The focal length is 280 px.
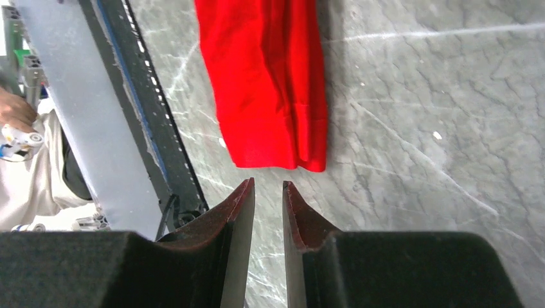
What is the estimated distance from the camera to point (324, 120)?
0.171 m

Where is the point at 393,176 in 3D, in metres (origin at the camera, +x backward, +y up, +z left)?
(-0.163, -0.014, -0.068)

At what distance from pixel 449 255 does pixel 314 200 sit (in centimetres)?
18.0

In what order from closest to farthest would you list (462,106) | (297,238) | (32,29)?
(297,238) → (462,106) → (32,29)

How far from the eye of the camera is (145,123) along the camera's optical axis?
14.26 inches

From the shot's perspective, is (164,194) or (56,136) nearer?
(164,194)

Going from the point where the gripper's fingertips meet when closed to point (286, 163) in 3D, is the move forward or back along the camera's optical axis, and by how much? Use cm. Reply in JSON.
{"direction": "forward", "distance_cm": 3.1}

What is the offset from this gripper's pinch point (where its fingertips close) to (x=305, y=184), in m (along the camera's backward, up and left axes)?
(-0.062, -0.005, -0.027)

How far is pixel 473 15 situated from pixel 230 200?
0.129m

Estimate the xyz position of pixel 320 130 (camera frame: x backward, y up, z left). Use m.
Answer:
(-0.170, 0.013, -0.026)

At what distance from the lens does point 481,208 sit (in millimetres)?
138

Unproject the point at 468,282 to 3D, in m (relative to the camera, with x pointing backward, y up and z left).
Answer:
(-0.030, -0.014, -0.021)

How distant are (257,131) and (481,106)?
124 millimetres

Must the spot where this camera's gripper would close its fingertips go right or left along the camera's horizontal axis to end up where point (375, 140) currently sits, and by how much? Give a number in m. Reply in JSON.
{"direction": "right", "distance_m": 0.064}

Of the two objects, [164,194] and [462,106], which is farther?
[164,194]

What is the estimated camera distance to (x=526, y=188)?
0.406ft

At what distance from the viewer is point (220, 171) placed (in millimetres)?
283

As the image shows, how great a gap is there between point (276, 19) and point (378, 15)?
0.053m

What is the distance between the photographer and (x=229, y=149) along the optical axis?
0.213 meters

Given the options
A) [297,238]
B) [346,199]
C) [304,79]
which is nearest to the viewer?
[297,238]

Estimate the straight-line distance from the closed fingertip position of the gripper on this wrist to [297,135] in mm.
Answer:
41

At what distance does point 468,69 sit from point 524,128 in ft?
0.111

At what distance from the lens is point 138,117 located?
363 mm

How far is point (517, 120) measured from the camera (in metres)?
0.119

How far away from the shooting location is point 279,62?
0.533 ft

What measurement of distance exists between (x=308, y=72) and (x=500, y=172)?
0.348 ft

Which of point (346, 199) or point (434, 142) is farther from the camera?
point (346, 199)
